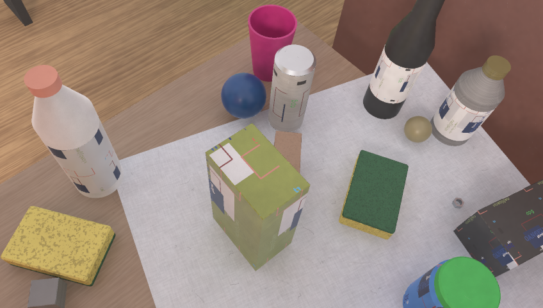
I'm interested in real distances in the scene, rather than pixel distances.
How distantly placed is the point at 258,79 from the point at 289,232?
9.11 inches

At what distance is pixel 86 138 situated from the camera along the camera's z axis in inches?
18.13

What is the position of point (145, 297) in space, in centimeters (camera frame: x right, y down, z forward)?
(-15.0, 17.0, 50.5)

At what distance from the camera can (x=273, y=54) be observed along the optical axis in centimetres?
62.6

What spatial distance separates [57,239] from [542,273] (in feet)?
1.999

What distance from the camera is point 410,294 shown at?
49.3 cm

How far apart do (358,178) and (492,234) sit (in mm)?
171

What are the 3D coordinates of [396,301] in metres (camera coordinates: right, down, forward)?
(0.153, 0.181, 0.521)

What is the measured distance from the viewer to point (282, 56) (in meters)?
0.534

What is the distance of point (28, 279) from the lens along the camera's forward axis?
506 millimetres

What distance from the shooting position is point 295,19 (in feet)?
2.029

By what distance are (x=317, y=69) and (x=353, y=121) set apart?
0.115 m

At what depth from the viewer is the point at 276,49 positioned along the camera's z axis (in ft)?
2.023

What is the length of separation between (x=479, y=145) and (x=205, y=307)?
0.465 m

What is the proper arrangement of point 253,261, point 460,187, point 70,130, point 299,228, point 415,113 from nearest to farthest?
point 70,130 < point 253,261 < point 299,228 < point 460,187 < point 415,113

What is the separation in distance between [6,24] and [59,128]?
1682mm

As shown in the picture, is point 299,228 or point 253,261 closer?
point 253,261

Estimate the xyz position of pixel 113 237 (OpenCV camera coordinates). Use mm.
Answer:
(-198, 104, 534)

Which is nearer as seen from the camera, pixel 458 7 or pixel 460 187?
pixel 460 187

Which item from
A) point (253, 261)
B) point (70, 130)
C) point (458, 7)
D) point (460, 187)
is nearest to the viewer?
point (70, 130)

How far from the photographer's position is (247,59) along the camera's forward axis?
710 millimetres

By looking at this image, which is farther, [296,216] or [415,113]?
[415,113]

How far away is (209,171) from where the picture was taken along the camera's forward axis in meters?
0.443
